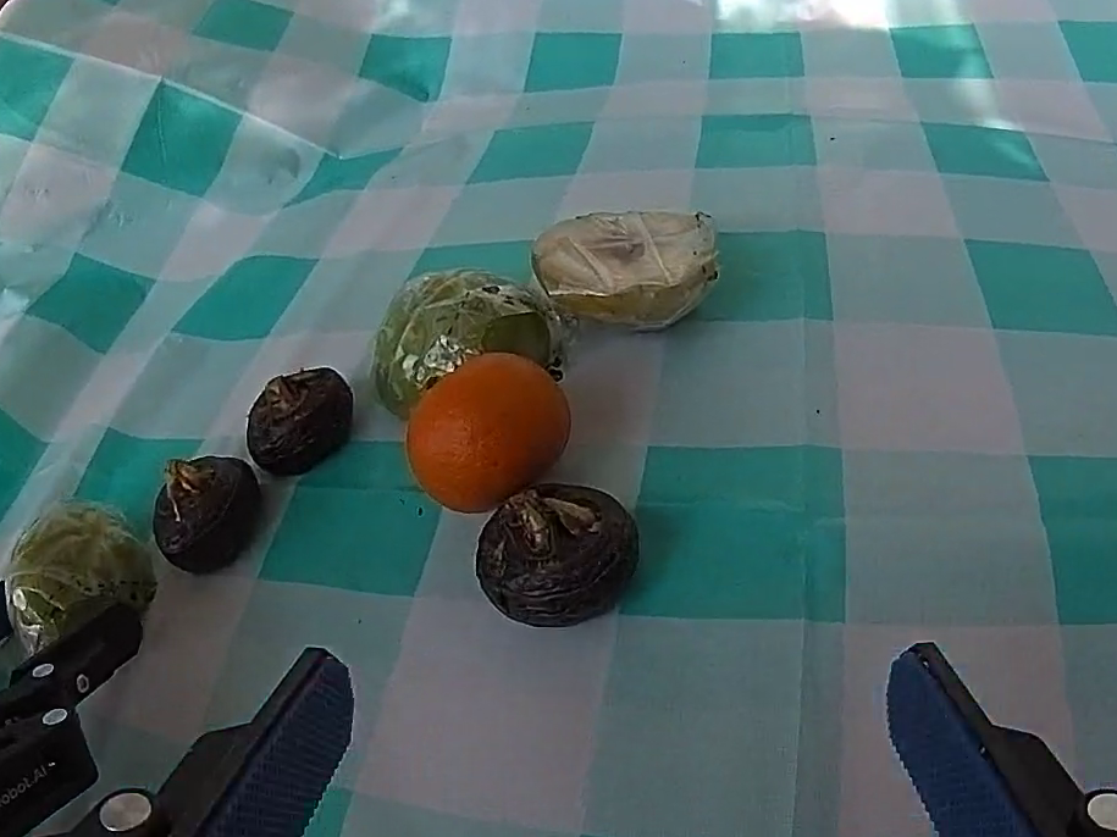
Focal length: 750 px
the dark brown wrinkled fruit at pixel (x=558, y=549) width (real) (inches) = 1.6
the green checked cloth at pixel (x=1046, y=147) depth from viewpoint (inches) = 12.3
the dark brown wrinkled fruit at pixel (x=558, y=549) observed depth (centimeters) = 17.4
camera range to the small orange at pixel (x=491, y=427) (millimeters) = 183
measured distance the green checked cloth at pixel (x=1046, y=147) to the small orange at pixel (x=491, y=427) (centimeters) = 31.5
